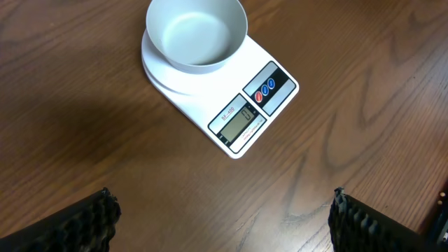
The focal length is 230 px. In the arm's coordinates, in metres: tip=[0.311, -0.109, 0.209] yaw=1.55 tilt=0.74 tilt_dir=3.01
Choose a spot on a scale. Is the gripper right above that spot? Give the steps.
Scale: pixel (232, 100)
Spot straight below the gripper: (207, 196)
Gap right in the picture ≈ 0.030 m
Gap up in the picture ≈ 0.129 m
Picture right, in the arm's axes = (cos(yaw), sin(yaw)) = (cos(1.55), sin(1.55)) = (0.021, 1.000)
Picture up, in the arm's axes = (-sin(yaw), cos(yaw)) = (-1.000, 0.021)
Move = gap right × picture right + gap up × picture up = 0.030 × (0.021, 1.000) + 0.129 × (-1.000, 0.021) = (-0.128, 0.033) m
Target = tip + move = (0.311, -0.109) + (-0.128, 0.033) = (0.183, -0.076) m
Length of the move = √((-0.128)² + 0.033²) = 0.132 m
Lined up (within 0.02 m)? 0.132 ≥ 0.02, so no
